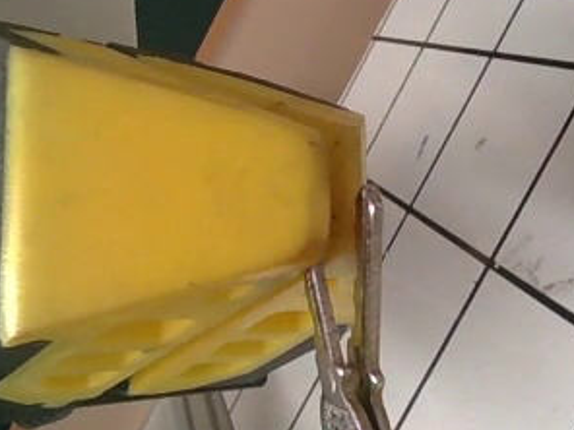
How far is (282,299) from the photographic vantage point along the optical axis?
94 millimetres

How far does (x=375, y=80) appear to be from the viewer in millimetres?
580

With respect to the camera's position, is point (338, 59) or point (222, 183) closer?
point (222, 183)

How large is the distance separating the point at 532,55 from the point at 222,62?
341 mm

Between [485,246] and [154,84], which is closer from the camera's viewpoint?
[154,84]

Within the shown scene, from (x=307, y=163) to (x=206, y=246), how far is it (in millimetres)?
14

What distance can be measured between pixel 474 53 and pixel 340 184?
39.3cm

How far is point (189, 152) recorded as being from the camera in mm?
84

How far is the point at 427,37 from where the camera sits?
52.7 centimetres

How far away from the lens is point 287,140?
8.4cm

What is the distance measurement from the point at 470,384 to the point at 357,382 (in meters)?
0.247

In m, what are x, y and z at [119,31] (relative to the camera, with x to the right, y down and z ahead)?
(-0.033, -0.036, 0.156)

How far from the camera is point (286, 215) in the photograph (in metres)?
0.083

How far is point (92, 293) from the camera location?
0.276 feet

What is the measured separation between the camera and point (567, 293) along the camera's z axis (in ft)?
0.967

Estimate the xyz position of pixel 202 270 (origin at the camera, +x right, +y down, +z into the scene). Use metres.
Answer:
(-0.009, 0.006, 0.084)

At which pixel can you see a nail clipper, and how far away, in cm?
(351, 374), 9.4 cm

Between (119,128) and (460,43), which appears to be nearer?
(119,128)
